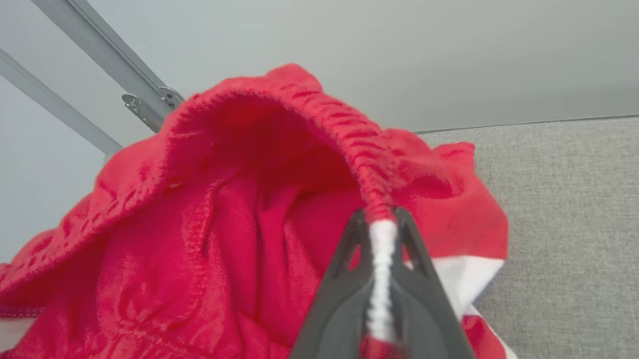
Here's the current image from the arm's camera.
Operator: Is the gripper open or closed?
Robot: The gripper looks closed, or nearly closed, on the edge of the cloth.
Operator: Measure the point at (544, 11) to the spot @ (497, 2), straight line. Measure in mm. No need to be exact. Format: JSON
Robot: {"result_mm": 51}
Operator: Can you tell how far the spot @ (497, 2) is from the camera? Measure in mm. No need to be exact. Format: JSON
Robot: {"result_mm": 406}
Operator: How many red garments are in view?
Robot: There is one red garment in view.
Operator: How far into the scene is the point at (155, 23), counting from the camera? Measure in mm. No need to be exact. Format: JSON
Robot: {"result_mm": 564}
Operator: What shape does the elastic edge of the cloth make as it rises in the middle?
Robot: It makes a curved arch shape.
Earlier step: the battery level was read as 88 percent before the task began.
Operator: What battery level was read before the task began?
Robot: 88 percent
